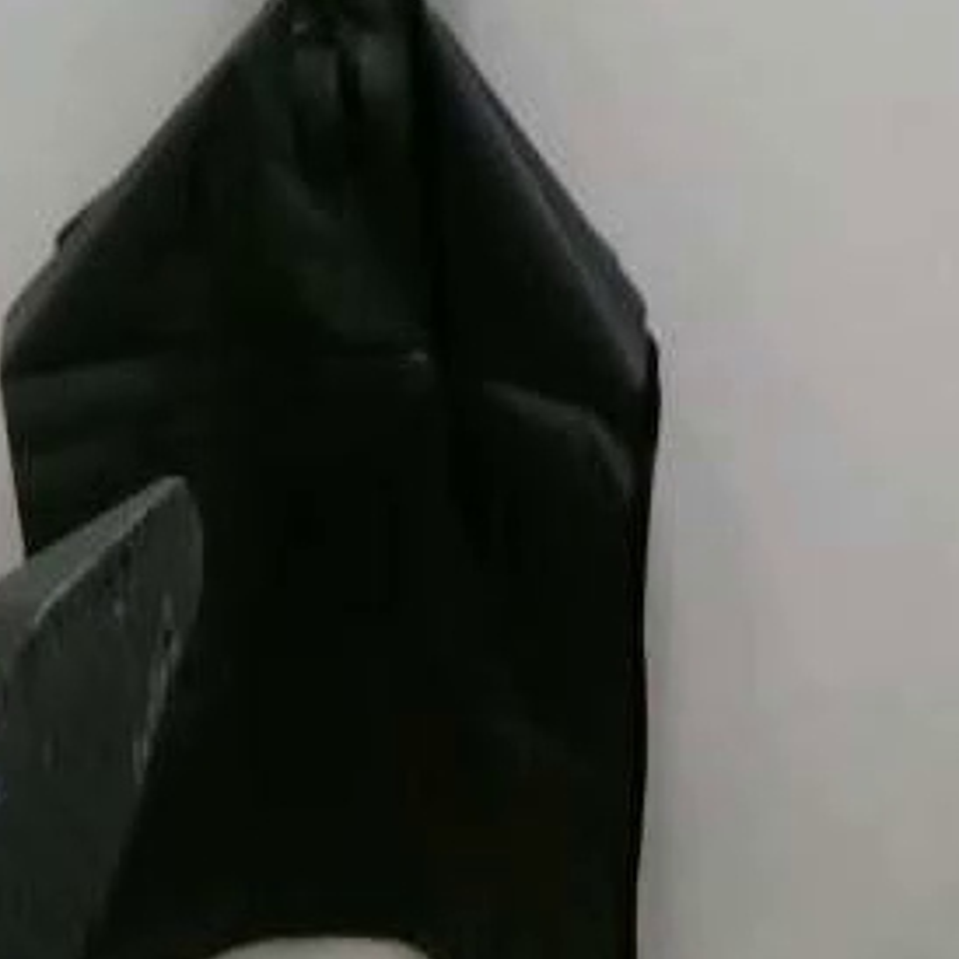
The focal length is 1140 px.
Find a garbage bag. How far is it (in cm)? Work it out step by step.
Location: (337, 313)
Edge pixels: (3, 400), (657, 424)
Span in pixels = √((657 − 3)² + (424 − 400)²) = 654 px
Physical span ≈ 27.3 cm
Depth = focal length × physical span / span in pixels = 1140 × 27.3 / 654 = 47.6 cm
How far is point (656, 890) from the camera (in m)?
0.590
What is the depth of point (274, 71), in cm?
48.7
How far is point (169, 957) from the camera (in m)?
0.563
